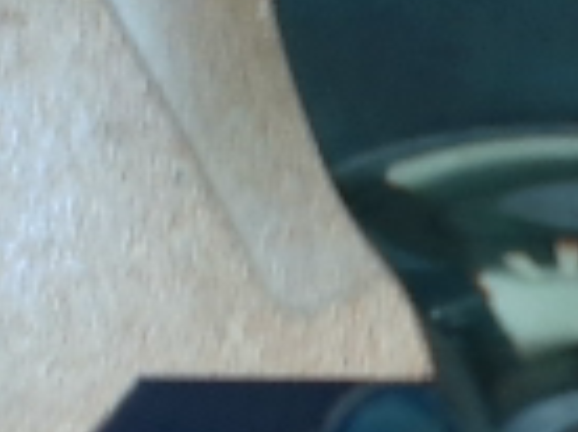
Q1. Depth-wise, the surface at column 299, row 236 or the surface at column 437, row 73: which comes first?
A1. The surface at column 437, row 73

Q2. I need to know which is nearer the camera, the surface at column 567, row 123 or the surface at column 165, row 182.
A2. The surface at column 567, row 123

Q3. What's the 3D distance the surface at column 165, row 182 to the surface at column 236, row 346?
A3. 1.6 inches

